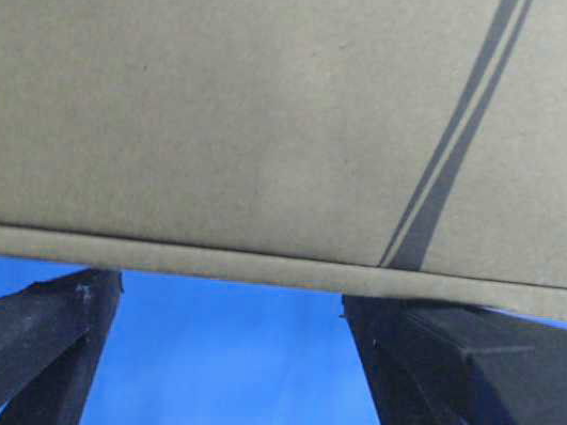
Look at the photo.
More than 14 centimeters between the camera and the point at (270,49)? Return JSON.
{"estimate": false}

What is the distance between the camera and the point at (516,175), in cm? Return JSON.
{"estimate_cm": 11.1}

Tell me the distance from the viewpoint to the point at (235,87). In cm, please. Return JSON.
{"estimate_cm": 10.3}

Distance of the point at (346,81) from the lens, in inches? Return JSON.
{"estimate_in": 4.1}

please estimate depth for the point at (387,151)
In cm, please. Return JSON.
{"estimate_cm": 10.8}

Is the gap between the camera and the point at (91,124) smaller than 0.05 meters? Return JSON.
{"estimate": false}

